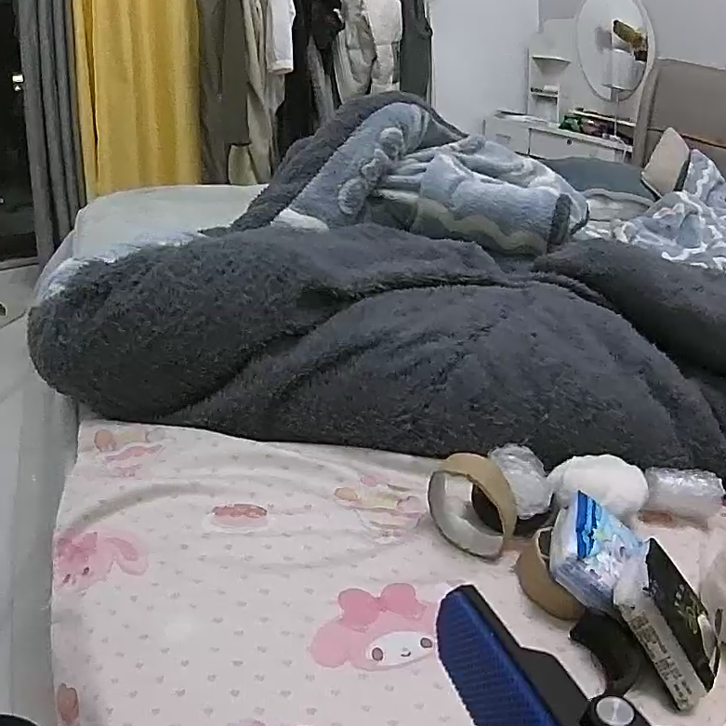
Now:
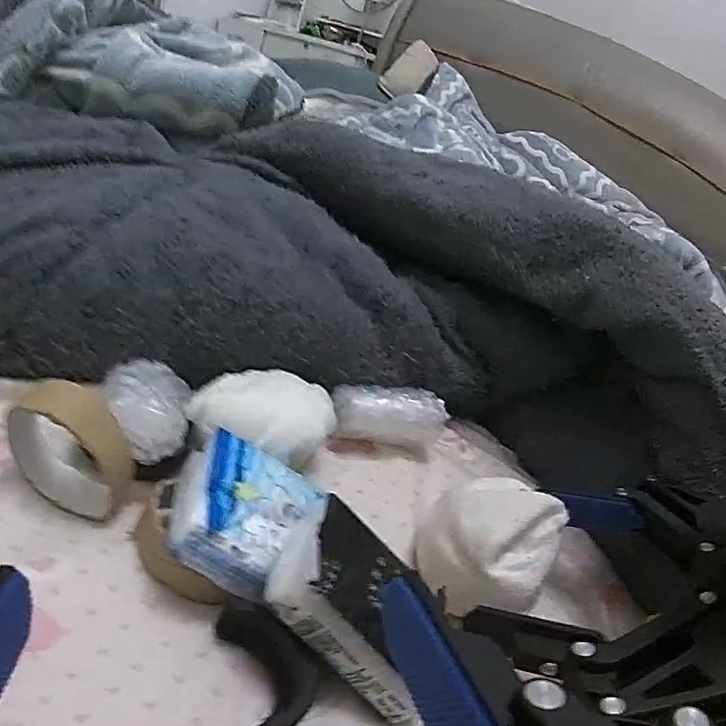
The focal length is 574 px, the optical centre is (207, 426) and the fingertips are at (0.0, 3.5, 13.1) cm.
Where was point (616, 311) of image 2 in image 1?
out of view
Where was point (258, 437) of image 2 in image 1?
[601, 500]
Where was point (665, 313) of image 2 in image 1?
out of view
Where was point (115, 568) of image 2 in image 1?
[504, 590]
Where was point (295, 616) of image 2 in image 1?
[632, 614]
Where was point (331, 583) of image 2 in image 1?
[655, 592]
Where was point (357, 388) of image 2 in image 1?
[661, 470]
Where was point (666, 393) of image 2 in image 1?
out of view
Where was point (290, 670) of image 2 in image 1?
[617, 664]
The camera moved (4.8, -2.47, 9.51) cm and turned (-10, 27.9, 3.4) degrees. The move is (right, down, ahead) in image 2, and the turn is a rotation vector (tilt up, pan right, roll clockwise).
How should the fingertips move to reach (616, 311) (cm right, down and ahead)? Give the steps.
Same point in image 1: out of view, so can't triangulate
Estimated depth ≈ 24.0 cm
Right of the camera ≈ 21.5 cm
Down from the camera ≈ -6.0 cm
From the fingertips = (right, down, depth) − fingertips = (21.5, -6.0, 24.0) − (0.0, 3.5, 13.1) = (21.5, -9.5, 10.9) cm
Would closing now pinch that exact spot? no
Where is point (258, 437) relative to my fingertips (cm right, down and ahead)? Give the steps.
Same point in image 1: (601, 500)
Lens distortion: too large to triangulate
Estimated depth ≈ 23.5 cm
Right of the camera = (x − centre x) × depth ÷ focal length = (258 − 207) × 23.5 ÷ 574 = 2.1 cm
Down from the camera = (y − centre y) × depth ÷ focal length = (437 − 426) × 23.5 ÷ 574 = 0.5 cm
From the fingertips = (right, down, depth) − fingertips = (2.1, 0.5, 23.5) − (0.0, 3.5, 13.1) = (2.1, -3.0, 10.4) cm
Would closing now pinch that exact spot? no
